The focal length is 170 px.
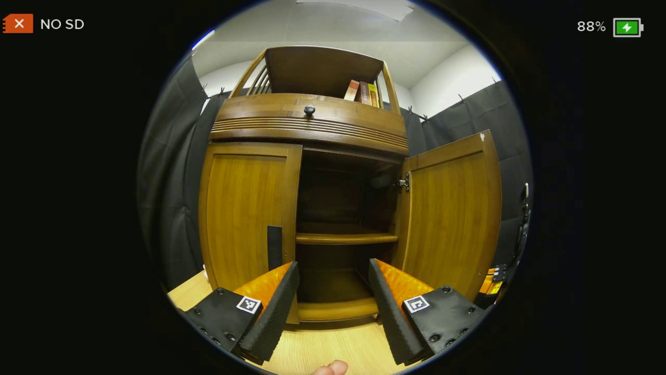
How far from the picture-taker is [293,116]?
0.335m

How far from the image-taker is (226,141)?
315 mm

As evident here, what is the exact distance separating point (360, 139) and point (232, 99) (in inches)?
14.06

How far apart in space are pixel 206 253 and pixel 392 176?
0.623 m

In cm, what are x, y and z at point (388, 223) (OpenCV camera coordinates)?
(19.5, 13.0, 55.0)

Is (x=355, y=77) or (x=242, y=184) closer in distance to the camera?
(x=242, y=184)

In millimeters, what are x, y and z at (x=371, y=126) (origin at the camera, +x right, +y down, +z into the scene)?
(101, -190, 398)

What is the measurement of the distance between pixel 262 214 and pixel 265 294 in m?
0.270

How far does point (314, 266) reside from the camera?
697 millimetres

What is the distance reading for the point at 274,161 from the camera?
0.335m

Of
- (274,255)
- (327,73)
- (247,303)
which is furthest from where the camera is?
(327,73)

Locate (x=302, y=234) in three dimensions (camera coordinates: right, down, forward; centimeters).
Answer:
(-7.4, 12.2, 38.5)

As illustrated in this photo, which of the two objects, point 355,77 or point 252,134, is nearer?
point 252,134

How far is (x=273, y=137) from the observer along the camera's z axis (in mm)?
324

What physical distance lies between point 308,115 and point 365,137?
0.151 meters

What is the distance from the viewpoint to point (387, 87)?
0.548m

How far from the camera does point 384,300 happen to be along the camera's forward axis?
0.258 ft

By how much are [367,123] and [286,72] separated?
658 mm

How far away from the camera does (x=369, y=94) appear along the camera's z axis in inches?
23.63

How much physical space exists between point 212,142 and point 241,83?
34.8 centimetres

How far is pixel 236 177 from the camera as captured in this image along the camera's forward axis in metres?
0.315

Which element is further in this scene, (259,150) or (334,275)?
(334,275)

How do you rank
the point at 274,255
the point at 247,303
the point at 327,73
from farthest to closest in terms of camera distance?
the point at 327,73 > the point at 274,255 > the point at 247,303
